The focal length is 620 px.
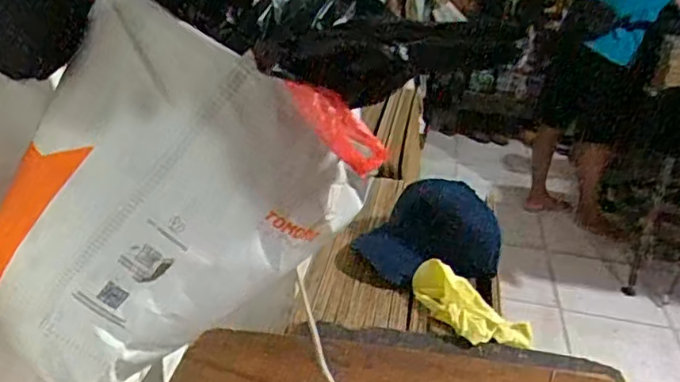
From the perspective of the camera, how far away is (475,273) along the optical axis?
1040 millimetres

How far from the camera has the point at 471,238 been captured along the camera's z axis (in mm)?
1036

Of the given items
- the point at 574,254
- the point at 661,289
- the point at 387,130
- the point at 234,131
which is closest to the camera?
the point at 234,131

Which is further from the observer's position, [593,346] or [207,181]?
[593,346]

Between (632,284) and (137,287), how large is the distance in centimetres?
235.1

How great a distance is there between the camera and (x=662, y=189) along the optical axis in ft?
8.255

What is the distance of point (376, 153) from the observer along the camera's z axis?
38.9 centimetres

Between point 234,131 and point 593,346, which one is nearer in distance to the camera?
point 234,131

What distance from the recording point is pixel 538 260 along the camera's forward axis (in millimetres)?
2620

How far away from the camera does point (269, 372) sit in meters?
0.789

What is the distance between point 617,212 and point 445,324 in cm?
204.0

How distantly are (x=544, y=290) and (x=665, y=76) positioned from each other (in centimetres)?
86.3

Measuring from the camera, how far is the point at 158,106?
412mm

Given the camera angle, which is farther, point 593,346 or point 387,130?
point 593,346

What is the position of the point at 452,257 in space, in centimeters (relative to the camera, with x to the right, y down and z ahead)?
(18.9, 11.3, 104.4)

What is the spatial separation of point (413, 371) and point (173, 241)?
0.468 m

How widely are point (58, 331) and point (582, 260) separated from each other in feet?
8.000

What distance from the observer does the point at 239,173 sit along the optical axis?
1.394 feet

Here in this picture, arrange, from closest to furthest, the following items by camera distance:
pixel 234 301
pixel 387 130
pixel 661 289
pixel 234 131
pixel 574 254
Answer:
pixel 234 131, pixel 234 301, pixel 387 130, pixel 661 289, pixel 574 254

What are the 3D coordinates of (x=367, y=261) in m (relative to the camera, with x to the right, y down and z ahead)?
(0.045, 0.115, 1.013)

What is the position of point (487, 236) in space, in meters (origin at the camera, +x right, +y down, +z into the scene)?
(0.247, 0.076, 1.033)

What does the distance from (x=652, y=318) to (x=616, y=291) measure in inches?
6.42

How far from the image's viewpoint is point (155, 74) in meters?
0.408
